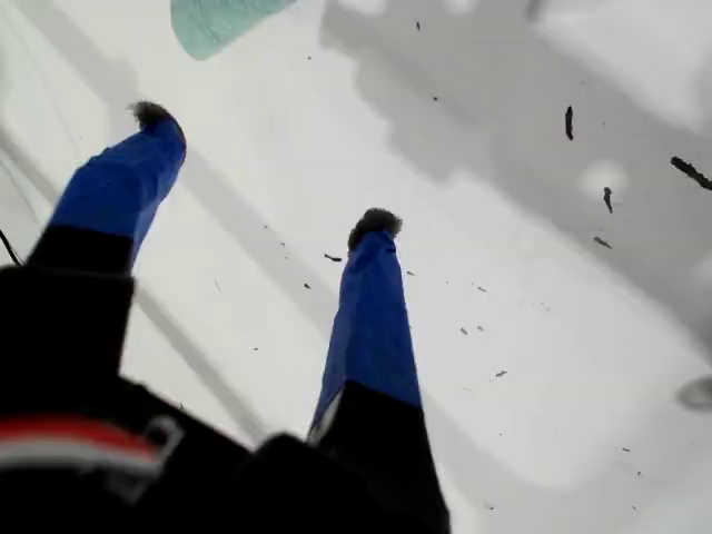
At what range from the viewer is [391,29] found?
8.06 inches

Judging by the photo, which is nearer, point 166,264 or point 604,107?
point 604,107

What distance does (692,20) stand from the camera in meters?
0.15

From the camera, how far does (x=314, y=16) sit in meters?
0.22

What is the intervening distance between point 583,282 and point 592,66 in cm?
7.8

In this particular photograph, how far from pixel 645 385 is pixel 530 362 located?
0.04m

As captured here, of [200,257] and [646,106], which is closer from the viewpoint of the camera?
[646,106]

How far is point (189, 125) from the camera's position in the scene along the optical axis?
28.9 cm

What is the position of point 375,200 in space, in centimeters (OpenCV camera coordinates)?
(1.0, -3.0, 24.8)

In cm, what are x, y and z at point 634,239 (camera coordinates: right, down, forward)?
(9.8, -1.0, 19.1)

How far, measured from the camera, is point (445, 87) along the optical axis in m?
0.20

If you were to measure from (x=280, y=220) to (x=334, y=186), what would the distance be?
0.149 ft

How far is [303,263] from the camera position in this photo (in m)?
0.30

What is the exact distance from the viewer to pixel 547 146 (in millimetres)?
192

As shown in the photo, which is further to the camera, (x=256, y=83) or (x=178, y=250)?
(x=178, y=250)

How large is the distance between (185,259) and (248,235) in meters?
0.07

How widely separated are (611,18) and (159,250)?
29.4cm

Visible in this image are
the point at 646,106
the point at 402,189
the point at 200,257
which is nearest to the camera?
the point at 646,106

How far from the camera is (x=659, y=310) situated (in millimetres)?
198

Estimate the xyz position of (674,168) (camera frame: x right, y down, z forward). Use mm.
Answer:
(101, -31, 173)

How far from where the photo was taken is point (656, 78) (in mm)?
165

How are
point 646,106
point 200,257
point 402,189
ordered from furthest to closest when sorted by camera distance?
point 200,257, point 402,189, point 646,106

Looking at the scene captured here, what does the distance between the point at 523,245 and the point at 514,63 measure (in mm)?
68
